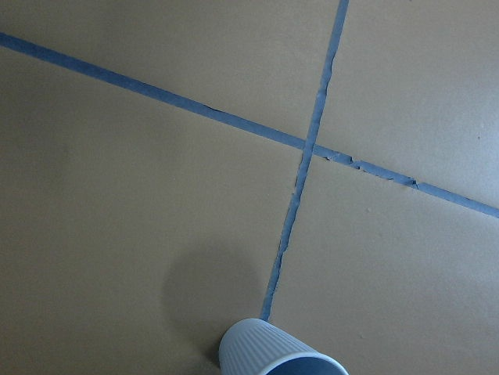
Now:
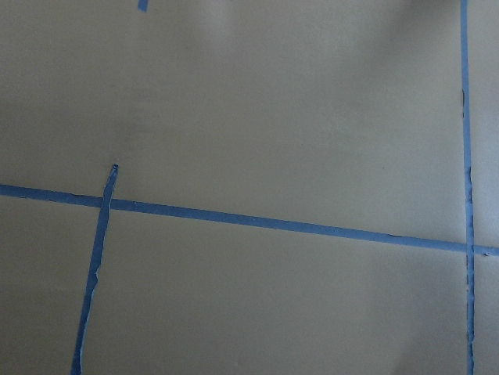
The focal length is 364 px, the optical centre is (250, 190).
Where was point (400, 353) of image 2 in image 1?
[185, 246]
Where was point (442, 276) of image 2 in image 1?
[263, 171]
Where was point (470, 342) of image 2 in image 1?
[280, 252]
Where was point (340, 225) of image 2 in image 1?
[140, 79]
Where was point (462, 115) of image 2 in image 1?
out of view
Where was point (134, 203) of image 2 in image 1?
out of view
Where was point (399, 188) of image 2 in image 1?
[233, 53]
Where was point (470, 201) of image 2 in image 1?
[323, 93]
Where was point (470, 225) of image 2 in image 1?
[315, 121]
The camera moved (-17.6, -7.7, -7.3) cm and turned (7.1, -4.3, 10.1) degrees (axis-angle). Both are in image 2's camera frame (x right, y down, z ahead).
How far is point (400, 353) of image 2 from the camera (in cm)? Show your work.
In image 1: (185, 246)
Lens distortion: small
With the camera's turn undone = (185, 246) rotated by (-7.1, 4.3, -10.1) degrees = (226, 301)
Parallax in x = 226 - 400 = -174 px
Pixels from centre = 226 - 250 = -24 px
Depth = (focal length * move right - pixels from centre * move ahead) / parallax = (364 * (-17.6) - (-24) * (-7.3)) / (-174) = (-6406.4 - 175.2) / (-174) = -6581.6 / (-174) = 37.8 cm
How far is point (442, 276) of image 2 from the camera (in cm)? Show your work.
In image 1: (263, 171)
Lens distortion: small
With the camera's turn undone = (263, 171) rotated by (-7.1, 4.3, -10.1) degrees = (291, 212)
Parallax in x = 291 - 442 = -151 px
Pixels from centre = 291 - 250 = 41 px
Depth = (focal length * move right - pixels from centre * move ahead) / parallax = (364 * (-17.6) - 41 * (-7.3)) / (-151) = (-6406.4 - (-299.3)) / (-151) = -6107.1 / (-151) = 40.4 cm
